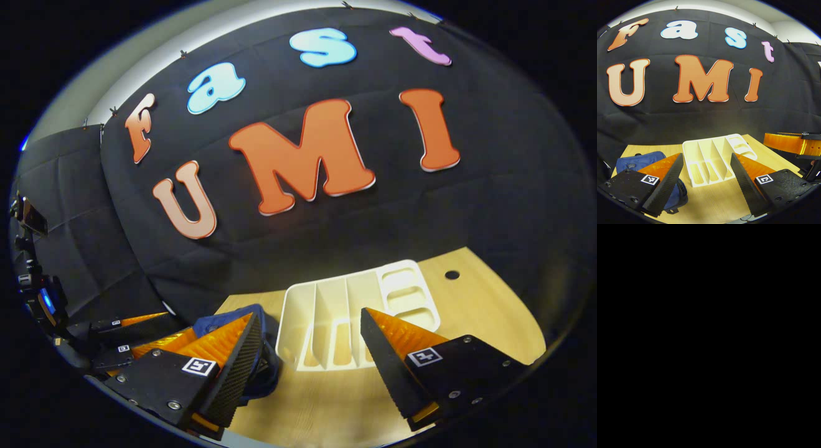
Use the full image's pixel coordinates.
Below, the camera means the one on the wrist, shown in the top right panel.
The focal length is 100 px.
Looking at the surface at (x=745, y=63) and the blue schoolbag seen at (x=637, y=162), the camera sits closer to the blue schoolbag seen at (x=637, y=162).
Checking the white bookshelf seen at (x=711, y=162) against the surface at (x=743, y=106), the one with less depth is the white bookshelf seen at (x=711, y=162).
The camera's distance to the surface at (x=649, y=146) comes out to 67.6 cm.
